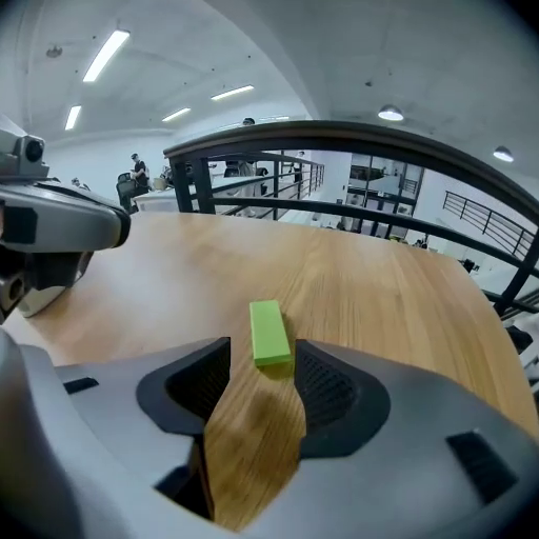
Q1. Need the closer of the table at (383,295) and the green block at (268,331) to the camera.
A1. green block

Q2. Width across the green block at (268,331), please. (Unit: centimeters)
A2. 2.9

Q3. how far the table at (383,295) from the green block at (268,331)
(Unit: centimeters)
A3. 16.1

